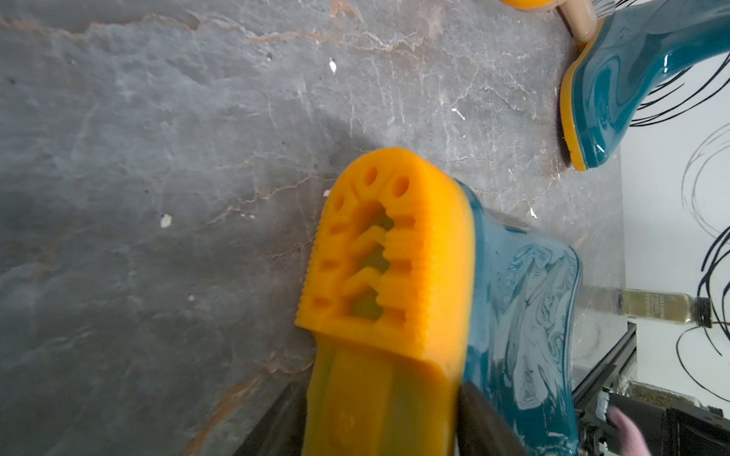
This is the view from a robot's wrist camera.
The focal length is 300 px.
- point [71, 226] z-depth: 3.3 inches
- point [400, 247] camera range: 3.5 inches
- range point [673, 359] to point [625, 342]: 5.4 inches
- point [625, 342] depth value: 19.9 inches
- point [419, 323] camera depth: 3.1 inches
- which farther point [673, 359] vs point [137, 84]: point [673, 359]
- real distance point [177, 295] to point [400, 247]: 2.9 inches
